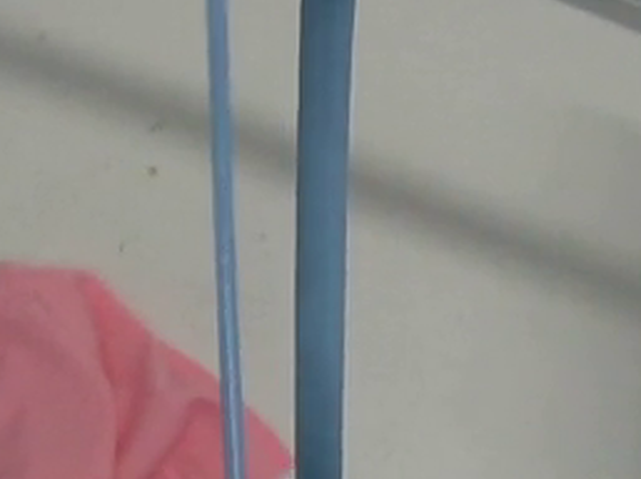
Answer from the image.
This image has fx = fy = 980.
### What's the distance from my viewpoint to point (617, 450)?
About 467 mm.

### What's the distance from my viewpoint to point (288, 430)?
About 467 mm.

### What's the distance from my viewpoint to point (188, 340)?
About 487 mm.

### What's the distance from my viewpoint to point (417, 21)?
About 580 mm.

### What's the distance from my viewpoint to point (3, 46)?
About 564 mm.

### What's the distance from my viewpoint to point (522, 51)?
About 573 mm.

